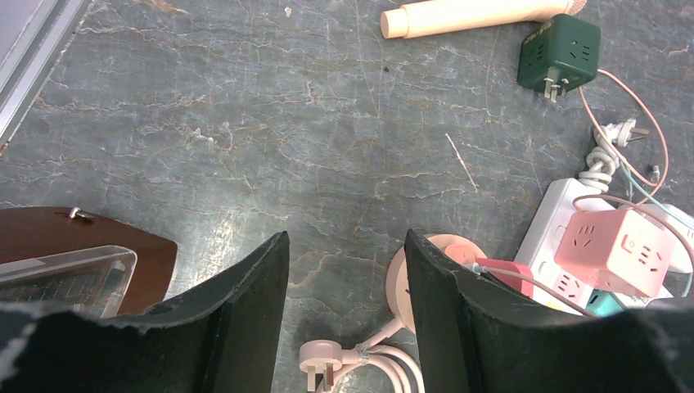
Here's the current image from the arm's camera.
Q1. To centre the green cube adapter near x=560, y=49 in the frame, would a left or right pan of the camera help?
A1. right

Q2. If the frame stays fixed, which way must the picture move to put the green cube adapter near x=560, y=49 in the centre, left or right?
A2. left

